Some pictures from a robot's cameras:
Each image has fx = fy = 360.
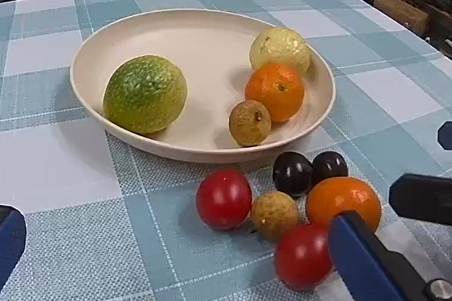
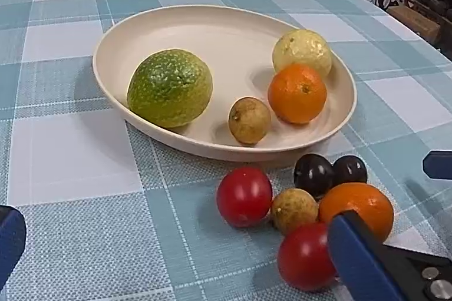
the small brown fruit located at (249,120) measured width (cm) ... 3.0
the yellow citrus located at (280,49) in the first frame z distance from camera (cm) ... 27.5
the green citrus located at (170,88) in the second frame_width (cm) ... 5.0
